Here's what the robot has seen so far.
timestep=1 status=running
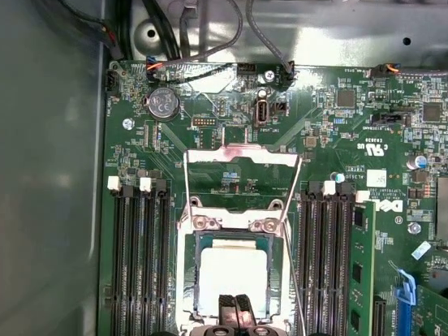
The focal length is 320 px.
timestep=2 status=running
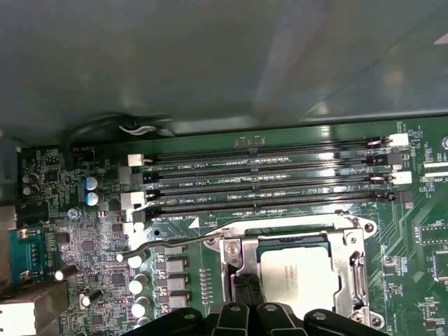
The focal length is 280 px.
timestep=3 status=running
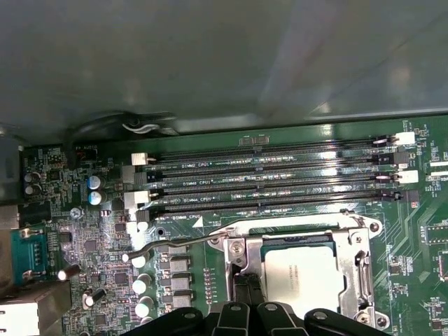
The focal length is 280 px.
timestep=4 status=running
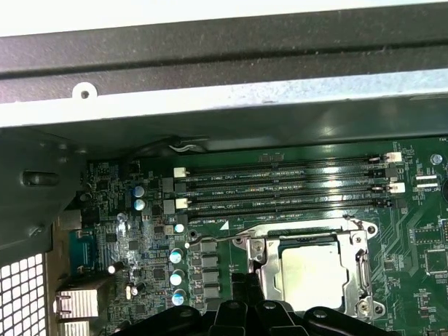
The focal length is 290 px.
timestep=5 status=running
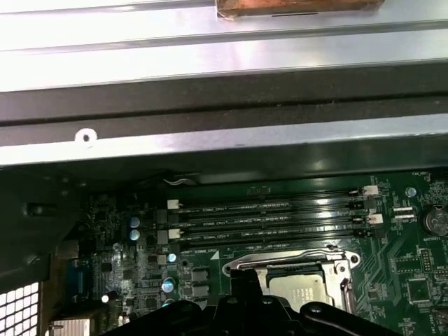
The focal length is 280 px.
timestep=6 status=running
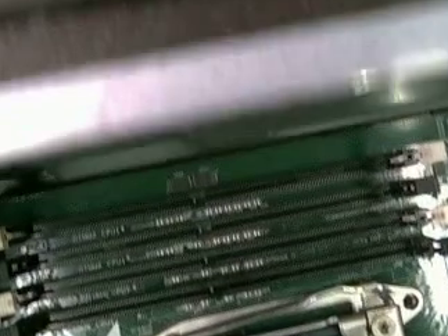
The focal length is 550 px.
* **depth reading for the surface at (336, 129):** 19.0 centimeters
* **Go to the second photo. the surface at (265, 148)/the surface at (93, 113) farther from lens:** the surface at (265, 148)
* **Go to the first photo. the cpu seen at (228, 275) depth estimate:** 20.6 centimeters
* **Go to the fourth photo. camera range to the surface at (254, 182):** 20.4 centimeters
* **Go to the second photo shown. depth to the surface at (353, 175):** 16.1 centimeters
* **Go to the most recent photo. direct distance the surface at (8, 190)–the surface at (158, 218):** 5.1 centimeters
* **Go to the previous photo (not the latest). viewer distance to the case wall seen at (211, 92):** 6.8 centimeters
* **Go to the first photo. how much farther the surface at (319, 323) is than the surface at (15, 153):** 8.7 centimeters
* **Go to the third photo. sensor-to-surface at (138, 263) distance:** 15.7 centimeters
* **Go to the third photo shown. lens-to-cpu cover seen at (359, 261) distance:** 15.7 centimeters
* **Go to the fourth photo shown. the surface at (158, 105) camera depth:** 5.9 centimeters
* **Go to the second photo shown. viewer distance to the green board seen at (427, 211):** 16.3 centimeters
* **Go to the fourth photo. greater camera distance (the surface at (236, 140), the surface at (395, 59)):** the surface at (236, 140)
